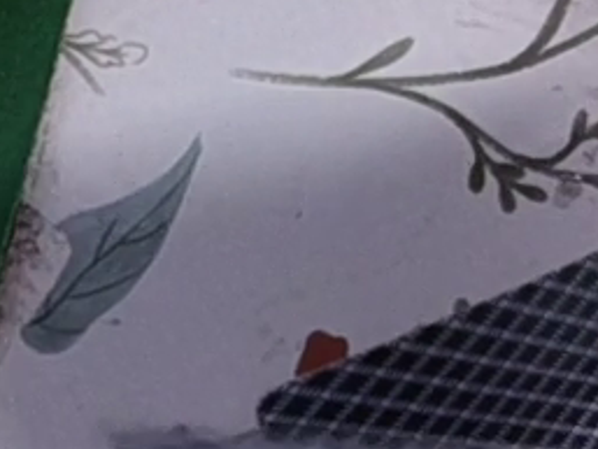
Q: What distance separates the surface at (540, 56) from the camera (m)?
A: Roughly 0.114 m from the viewpoint.
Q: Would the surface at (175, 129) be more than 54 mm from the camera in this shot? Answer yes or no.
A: yes
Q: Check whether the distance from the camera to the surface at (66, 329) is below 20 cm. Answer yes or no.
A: yes
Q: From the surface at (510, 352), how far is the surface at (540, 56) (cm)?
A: About 4.5 cm, straight-line.
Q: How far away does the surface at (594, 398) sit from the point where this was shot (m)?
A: I'd estimate 0.100 m.
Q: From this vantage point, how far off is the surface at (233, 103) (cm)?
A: Around 10.0 cm.
